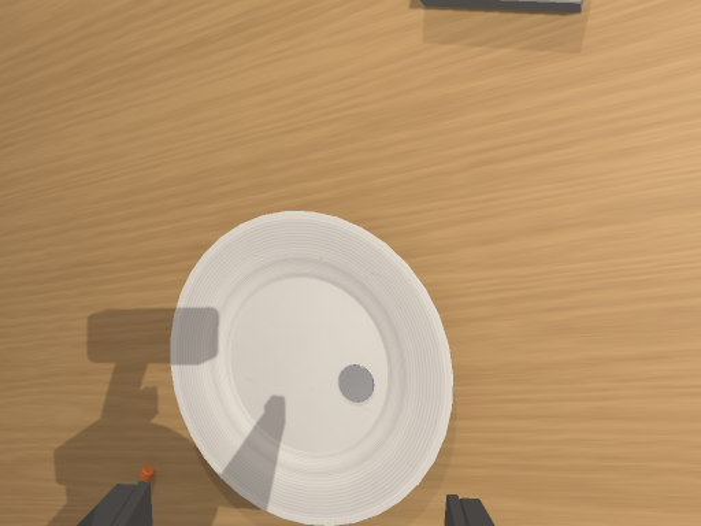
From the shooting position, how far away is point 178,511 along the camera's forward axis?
471 millimetres

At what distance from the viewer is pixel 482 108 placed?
1.164 feet

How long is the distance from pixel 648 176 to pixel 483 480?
210 millimetres

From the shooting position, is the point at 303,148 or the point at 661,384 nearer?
the point at 661,384

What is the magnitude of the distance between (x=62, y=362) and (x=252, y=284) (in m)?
0.218

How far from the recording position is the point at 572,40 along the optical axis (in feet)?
1.091

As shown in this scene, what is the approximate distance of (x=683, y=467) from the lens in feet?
1.065

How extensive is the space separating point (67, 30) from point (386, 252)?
13.45 inches

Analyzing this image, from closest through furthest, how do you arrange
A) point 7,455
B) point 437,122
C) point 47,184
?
point 437,122
point 47,184
point 7,455

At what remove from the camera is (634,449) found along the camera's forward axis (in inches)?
13.14

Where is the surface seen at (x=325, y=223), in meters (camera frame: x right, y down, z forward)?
(-0.017, -0.026, 0.385)

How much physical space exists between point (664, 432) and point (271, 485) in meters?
0.261

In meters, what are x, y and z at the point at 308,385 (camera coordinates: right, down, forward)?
(-0.030, 0.087, 0.411)

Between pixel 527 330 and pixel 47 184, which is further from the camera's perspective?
pixel 47 184

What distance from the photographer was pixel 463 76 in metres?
0.358

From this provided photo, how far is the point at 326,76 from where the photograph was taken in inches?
15.52

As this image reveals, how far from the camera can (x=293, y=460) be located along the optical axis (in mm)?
417

